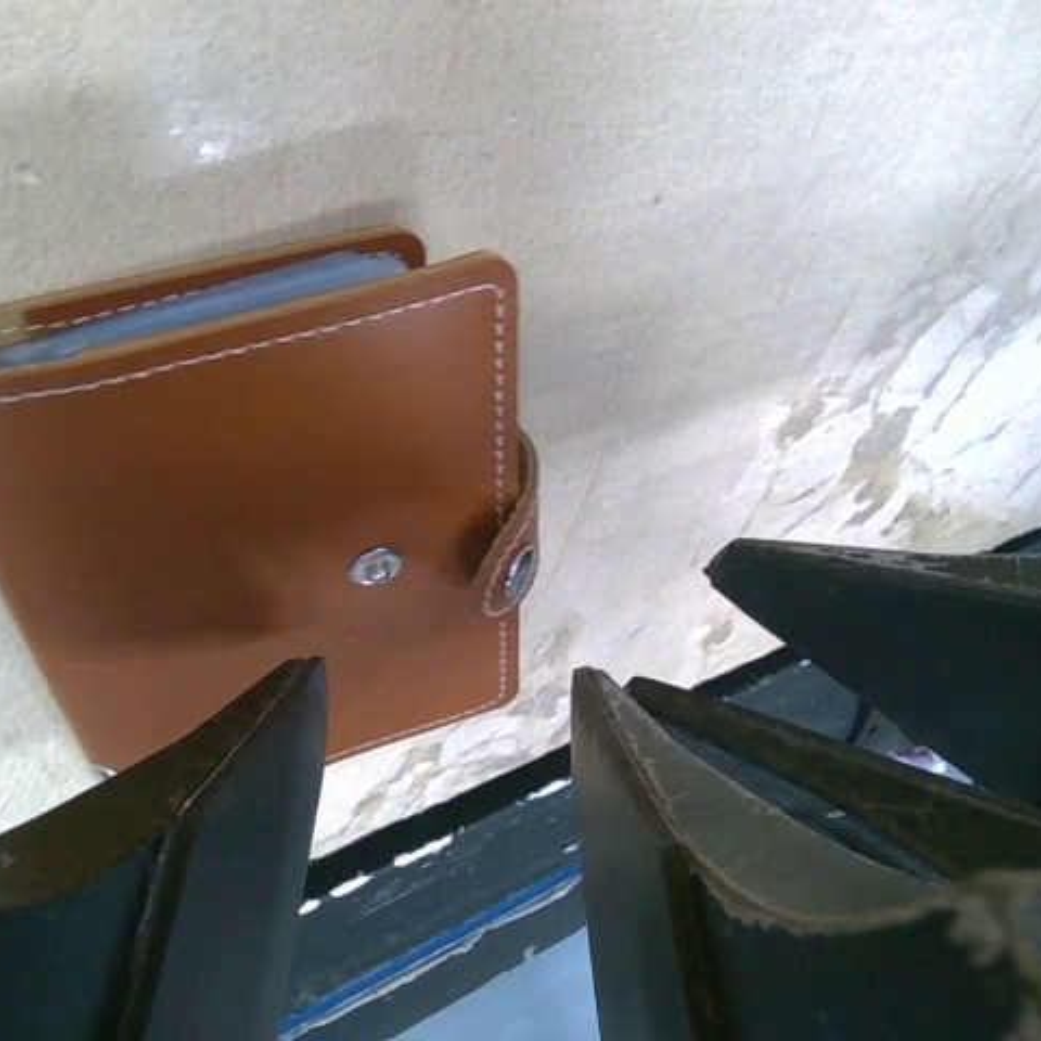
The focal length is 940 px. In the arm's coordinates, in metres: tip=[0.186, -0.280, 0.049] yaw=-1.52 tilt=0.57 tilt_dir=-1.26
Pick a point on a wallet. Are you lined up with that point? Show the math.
Wallet: at (235, 460)
Spot straight below the gripper: (385, 602)
Offset right in the picture ≈ -0.020 m
Offset up in the picture ≈ 0.037 m
Picture right, in the arm's axes = (cos(yaw), sin(yaw)) = (cos(-1.52), sin(-1.52)) = (0.051, -0.999)
Picture up, in the arm's axes = (-sin(yaw), cos(yaw)) = (0.999, 0.051)
Move = offset right × picture right + offset up × picture up = -0.020 × (0.051, -0.999) + 0.037 × (0.999, 0.051) = (0.036, 0.022) m
New position = tip + move = (0.186, -0.280) + (0.036, 0.022) = (0.222, -0.258) m
Length of the move = √(0.036² + 0.022²) = 0.042 m
Lined up (within 0.02 m)? 0.042 ≥ 0.02, so no
